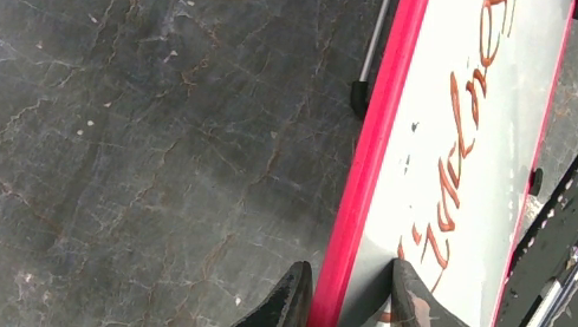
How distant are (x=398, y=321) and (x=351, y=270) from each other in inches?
0.61

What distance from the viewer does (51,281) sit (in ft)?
0.933

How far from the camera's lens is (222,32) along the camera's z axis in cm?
32.1

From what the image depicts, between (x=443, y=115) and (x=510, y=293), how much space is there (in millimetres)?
301

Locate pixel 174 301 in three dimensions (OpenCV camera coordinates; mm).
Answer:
(-66, 82, 305)

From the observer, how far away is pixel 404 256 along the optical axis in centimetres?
14.6

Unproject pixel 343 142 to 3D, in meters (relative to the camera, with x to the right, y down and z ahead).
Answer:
(0.038, -0.014, 0.346)

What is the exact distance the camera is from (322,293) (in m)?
0.113

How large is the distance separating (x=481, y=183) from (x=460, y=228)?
0.110 ft

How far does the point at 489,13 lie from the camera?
0.180 m

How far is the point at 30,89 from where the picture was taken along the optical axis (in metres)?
0.286

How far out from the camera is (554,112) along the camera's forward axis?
0.416 metres

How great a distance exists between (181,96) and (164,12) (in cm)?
4.8

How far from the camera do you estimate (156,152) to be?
30.5 cm

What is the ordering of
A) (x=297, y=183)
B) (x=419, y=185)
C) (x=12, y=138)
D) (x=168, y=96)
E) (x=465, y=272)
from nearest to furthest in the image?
(x=419, y=185) < (x=465, y=272) < (x=12, y=138) < (x=168, y=96) < (x=297, y=183)

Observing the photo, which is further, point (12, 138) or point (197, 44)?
point (197, 44)

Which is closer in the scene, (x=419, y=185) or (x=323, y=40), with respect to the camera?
(x=419, y=185)

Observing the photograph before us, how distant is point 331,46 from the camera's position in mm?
345

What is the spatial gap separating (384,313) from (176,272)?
192 mm

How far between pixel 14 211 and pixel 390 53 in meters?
0.234

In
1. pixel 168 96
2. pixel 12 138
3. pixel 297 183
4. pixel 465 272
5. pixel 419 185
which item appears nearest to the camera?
pixel 419 185

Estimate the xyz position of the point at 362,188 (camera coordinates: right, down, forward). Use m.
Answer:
(0.017, 0.006, 0.114)

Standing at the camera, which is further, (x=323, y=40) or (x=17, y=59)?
(x=323, y=40)
